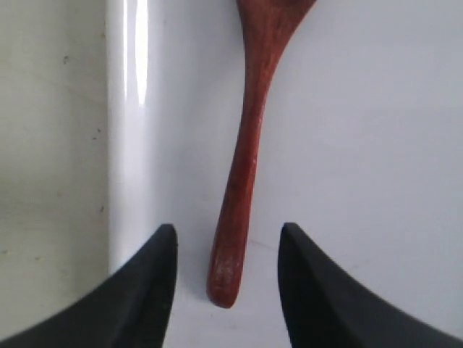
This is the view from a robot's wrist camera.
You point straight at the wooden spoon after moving 1.5 cm to the right and 7.3 cm up.
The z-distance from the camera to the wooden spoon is 13.1 cm.
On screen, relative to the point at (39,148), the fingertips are lower.
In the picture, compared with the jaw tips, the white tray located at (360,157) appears higher.
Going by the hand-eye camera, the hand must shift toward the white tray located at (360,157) up.
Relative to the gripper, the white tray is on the right.
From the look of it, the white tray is 15.2 cm from the camera.
